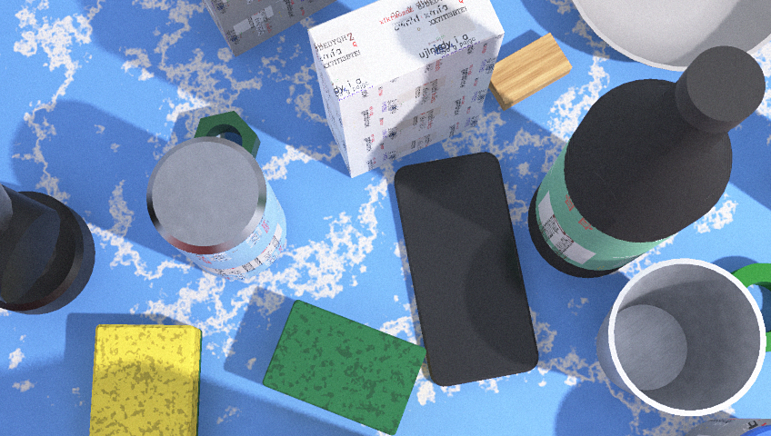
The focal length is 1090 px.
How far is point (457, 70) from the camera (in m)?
0.573
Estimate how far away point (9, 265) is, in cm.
58.3
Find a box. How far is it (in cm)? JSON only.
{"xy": [404, 74], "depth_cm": 54.1}
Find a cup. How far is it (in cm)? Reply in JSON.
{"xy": [683, 338], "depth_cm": 69.2}
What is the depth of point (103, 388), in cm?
66.3
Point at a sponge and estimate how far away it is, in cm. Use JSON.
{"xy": [345, 367], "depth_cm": 65.9}
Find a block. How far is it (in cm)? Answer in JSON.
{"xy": [528, 71], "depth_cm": 71.1}
